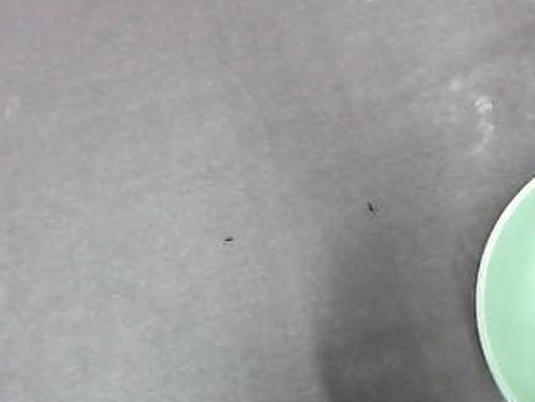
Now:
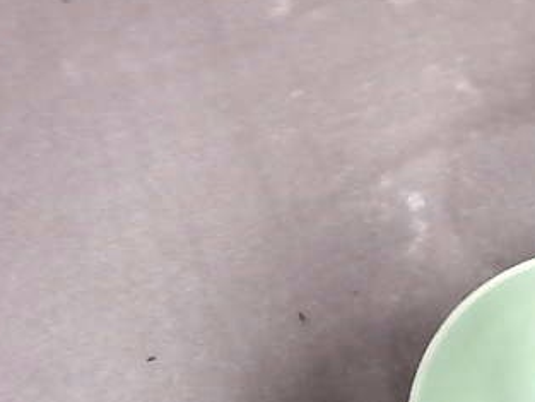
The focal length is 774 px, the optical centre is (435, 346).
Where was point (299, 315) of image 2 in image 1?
[369, 206]
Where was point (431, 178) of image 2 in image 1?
[499, 83]
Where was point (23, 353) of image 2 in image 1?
[109, 229]
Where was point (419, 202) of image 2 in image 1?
[487, 105]
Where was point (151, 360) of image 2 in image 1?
[229, 240]
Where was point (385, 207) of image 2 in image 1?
[453, 109]
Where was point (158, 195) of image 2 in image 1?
[237, 90]
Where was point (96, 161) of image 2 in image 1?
[179, 56]
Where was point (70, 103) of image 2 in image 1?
[156, 1]
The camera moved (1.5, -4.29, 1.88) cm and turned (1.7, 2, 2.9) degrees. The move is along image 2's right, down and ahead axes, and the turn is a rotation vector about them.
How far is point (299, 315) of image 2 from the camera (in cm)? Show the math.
In image 1: (369, 206)
Lens distortion: small
With the camera's turn undone = (369, 206) rotated by (-1.7, -2, -2.9) degrees = (336, 233)
Disparity in y = 233 - 315 = -82 px
Pixels from centre = 233 - 346 = -113 px
Depth = (focal length * move down - pixels from centre * move ahead) / disparity = (774 * (-4.29) - (-113) * 1.88) / (-82) = (-3320.46 - (-212.44)) / (-82) = -3108.02 / (-82) = 37.9 cm
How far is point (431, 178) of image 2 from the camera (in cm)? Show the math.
In image 1: (499, 83)
Lens distortion: small
With the camera's turn undone = (499, 83) rotated by (-1.7, -2, -2.9) degrees = (459, 107)
Disparity in y = 107 - 178 = -71 px
Pixels from centre = 107 - 346 = -239 px
Depth = (focal length * move down - pixels from centre * move ahead) / disparity = (774 * (-4.29) - (-239) * 1.88) / (-71) = (-3320.46 - (-449.32)) / (-71) = -2871.14 / (-71) = 40.4 cm
